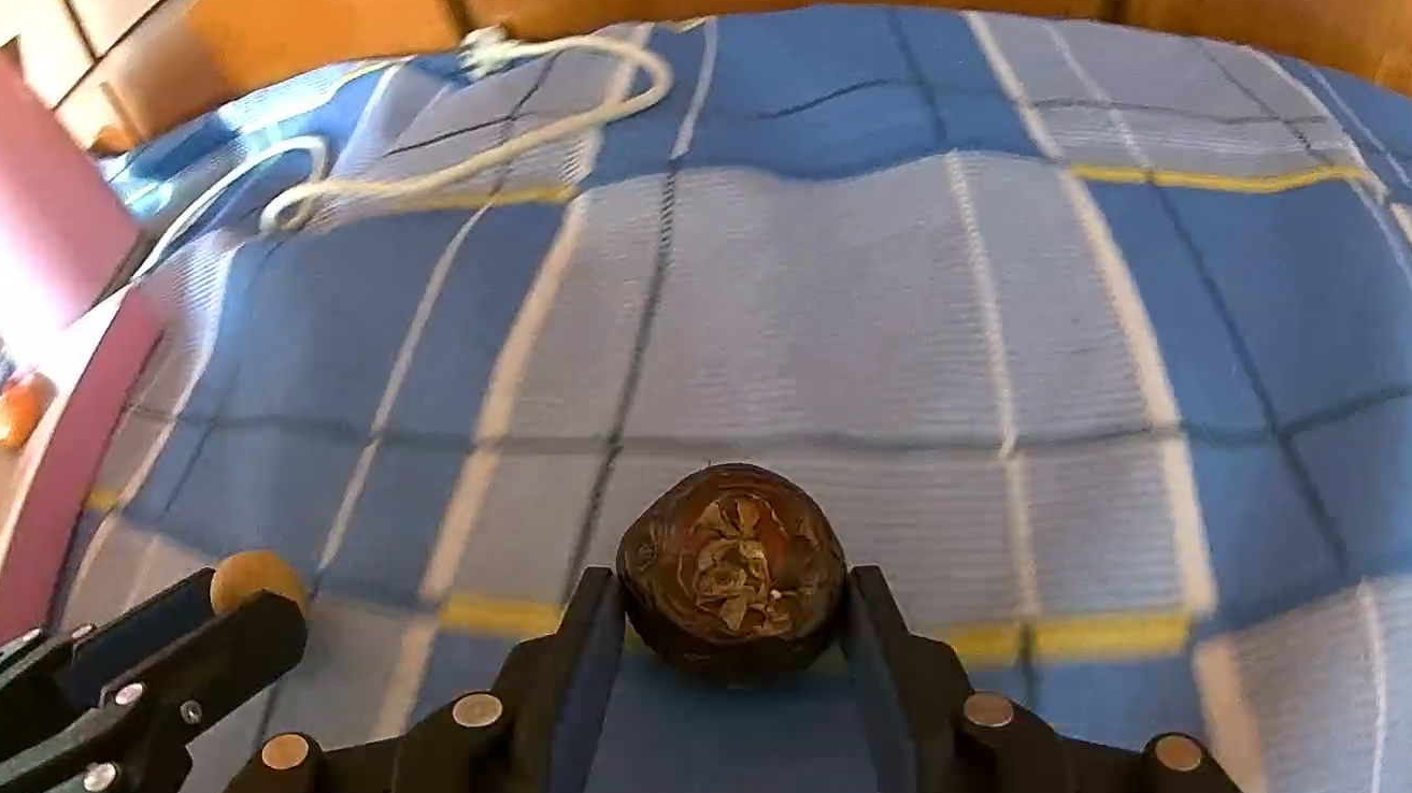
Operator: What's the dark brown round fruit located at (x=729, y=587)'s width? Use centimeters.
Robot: 3.8cm wide.
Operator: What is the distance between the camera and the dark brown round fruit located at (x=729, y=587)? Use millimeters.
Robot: Its depth is about 104mm.
